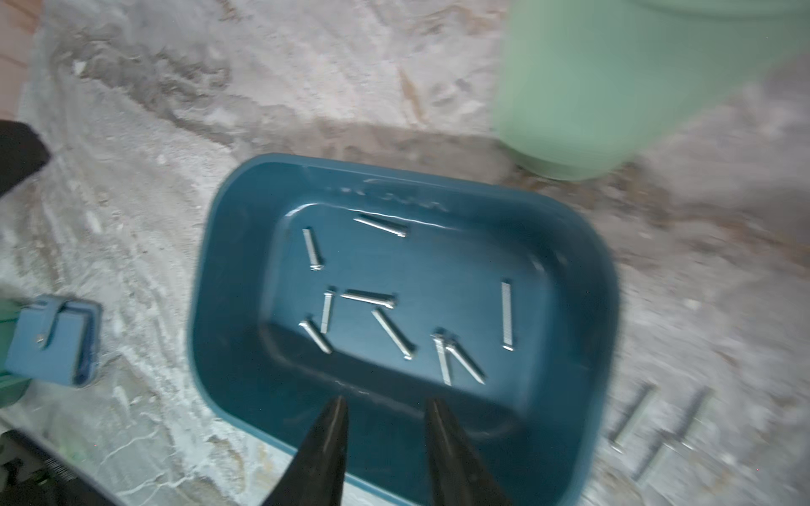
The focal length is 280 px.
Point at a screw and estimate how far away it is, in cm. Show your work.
Pixel: (316, 264)
Endpoints: (304, 228), (318, 270)
Apparent span = sqrt((318 - 304)**2 + (270 - 228)**2) = 44 px
Actual span ~ 3.5 cm
Distance from the camera = focal length * actual span / apparent span = 280 * 3.5 / 44 = 22.3 cm
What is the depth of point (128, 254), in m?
0.30
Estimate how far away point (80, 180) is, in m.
0.33
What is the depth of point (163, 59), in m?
0.30
